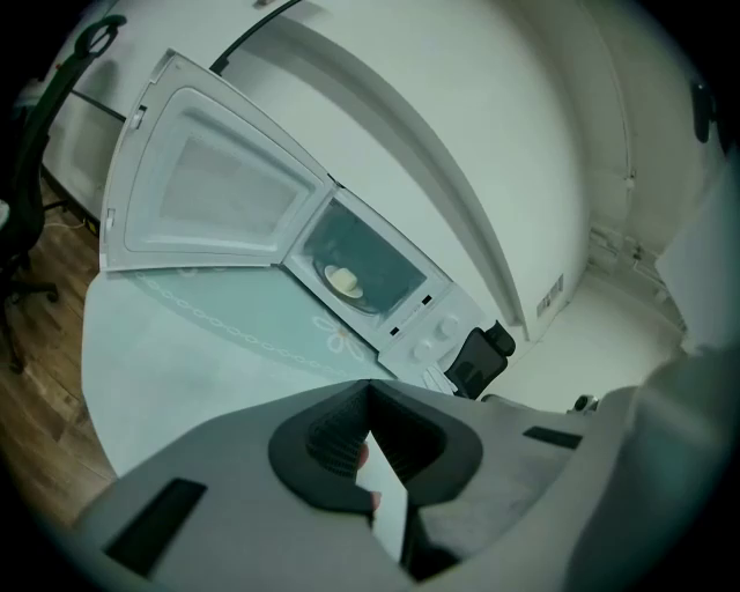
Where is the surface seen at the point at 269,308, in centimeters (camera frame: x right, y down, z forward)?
(-18.6, 2.2, 29.8)

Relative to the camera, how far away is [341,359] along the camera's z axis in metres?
0.334

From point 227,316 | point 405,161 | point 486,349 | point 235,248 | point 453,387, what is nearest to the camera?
point 227,316

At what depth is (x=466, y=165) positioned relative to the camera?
64.7 cm

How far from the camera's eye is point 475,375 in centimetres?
120.5

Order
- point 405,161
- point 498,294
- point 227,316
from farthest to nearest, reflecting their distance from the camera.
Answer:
point 498,294 → point 405,161 → point 227,316

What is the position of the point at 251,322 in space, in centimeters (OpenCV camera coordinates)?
(-18.8, 4.1, 24.4)

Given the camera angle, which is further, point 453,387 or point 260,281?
point 453,387

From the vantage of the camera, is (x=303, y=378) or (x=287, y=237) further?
(x=287, y=237)

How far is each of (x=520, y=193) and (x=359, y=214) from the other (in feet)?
3.739

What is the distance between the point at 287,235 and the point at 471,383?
154.5 centimetres

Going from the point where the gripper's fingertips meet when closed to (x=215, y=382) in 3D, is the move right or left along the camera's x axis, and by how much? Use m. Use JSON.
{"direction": "left", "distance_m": 0.179}

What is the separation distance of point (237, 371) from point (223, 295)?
0.136 meters

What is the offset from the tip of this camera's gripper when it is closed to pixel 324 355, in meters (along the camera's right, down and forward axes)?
(-0.092, 0.057, 0.197)

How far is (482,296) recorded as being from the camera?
1.372m

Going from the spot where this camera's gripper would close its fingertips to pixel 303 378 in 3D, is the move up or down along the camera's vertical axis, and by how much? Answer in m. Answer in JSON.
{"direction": "down", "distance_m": 0.070}

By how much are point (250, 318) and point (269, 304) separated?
0.061m

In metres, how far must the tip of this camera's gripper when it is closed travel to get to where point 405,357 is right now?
0.283

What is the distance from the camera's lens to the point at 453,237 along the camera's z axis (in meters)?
1.004

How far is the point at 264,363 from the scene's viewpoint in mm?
209

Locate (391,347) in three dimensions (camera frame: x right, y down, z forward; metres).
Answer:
(0.047, 0.114, 0.376)

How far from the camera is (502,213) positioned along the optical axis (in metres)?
0.821

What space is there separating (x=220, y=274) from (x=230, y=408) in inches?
9.19

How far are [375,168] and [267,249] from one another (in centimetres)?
67.0

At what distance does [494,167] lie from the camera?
2.196ft

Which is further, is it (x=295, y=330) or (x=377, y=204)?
(x=377, y=204)

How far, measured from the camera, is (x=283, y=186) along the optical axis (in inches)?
10.11
